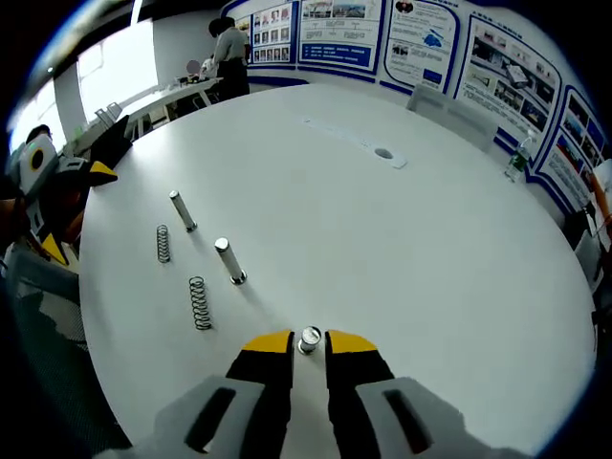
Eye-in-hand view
Which is farther away in this picture, point <250, 108> or point <313, 315>?
point <250, 108>

Could you tell me how far apart point <299, 174> and point <250, 108> really are? Answer in cm. No need to be exact.
43

What's the camera depth reading for point <299, 174>? Answer in cm. No need to be exact.
30

Which one is closer to the lens, point <249, 207> or point <251, 84>, in this image?
point <249, 207>

need distance point <325, 266> to point <313, 315>
Answer in cm. No need to be exact.
5

Given 50 centimeters, is point <284, 88> nearer the camera than that? Return a boolean.
false

Please tell me the depth of point <325, 266> as seen from the camera. Answer in cm. No need to be exact.
20

how far apart point <251, 84> and point <284, 88>
Answer in cm. No need to be exact.
309

